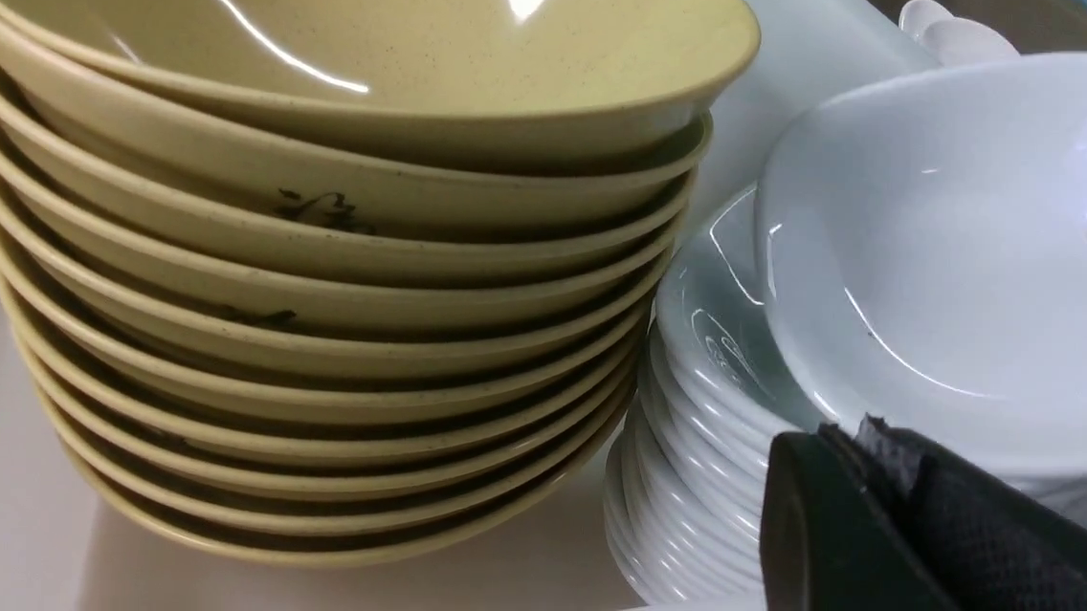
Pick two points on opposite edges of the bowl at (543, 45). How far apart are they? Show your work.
True size ≈ 18.2 cm
Edges: (48, 48), (757, 48)
Size in pixels = 757 − 48 = 709 px
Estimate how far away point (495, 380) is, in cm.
22.6
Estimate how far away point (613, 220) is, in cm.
22.6
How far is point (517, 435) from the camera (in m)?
0.25
